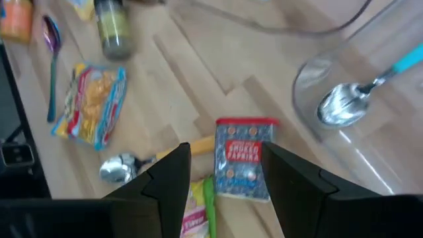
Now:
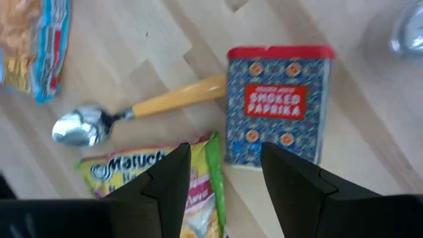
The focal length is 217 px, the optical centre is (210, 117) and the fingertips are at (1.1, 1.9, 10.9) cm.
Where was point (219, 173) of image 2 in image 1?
[212, 204]
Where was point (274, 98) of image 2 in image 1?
[243, 148]
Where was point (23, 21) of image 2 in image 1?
[98, 99]
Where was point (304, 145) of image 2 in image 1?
[262, 181]
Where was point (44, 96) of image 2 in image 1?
[100, 146]
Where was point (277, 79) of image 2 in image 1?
[244, 137]
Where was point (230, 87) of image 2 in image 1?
[216, 142]
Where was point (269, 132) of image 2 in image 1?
[240, 171]
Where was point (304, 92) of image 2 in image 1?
[260, 145]
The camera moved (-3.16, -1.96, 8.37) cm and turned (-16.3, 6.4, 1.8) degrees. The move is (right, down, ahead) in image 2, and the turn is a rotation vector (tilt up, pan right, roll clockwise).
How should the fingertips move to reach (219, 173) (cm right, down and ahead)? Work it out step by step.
Same point in image 1: (212, 204)
Lens distortion: small
With the camera's turn undone = (212, 204) rotated by (16.3, -6.4, -1.8) degrees = (190, 139)
Parallax in y = 139 - 173 = -34 px
Pixels from centre = 139 - 117 = 22 px
Depth = (focal length * move down - pixels from centre * move ahead) / parallax = (217 * (-1.96) - 22 * 8.37) / (-34) = (-425.32 - 184.14) / (-34) = -609.46 / (-34) = 17.9 cm
Right of the camera = (x - centre x) * depth / focal length = (219 - 210) * 17.9 / 217 = 0.7 cm
Down from the camera = (y - centre y) * depth / focal length = (173 - 117) * 17.9 / 217 = 4.6 cm
Offset = (right, down, depth) - fingertips = (0.7, 4.6, 17.9) - (1.1, 1.9, 10.9) = (-0.4, 2.7, 7.0) cm
Between the fingers? no
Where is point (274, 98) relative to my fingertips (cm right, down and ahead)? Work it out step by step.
Same point in image 1: (243, 148)
Lens distortion: small
With the camera's turn undone = (243, 148) rotated by (16.3, -6.4, -1.8) degrees = (218, 85)
Parallax in x = 218 - 274 = -56 px
Pixels from centre = 218 - 210 = 8 px
Depth = (focal length * move right - pixels from centre * move ahead) / parallax = (217 * (-3.16) - 8 * 8.37) / (-56) = (-685.72 - 66.96) / (-56) = -752.68 / (-56) = 13.4 cm
Right of the camera = (x - centre x) * depth / focal length = (274 - 210) * 13.4 / 217 = 4.0 cm
Down from the camera = (y - centre y) * depth / focal length = (98 - 117) * 13.4 / 217 = -1.2 cm
Offset = (right, down, depth) - fingertips = (4.0, -1.2, 13.4) - (1.1, 1.9, 10.9) = (2.9, -3.1, 2.5) cm
Between the fingers? no
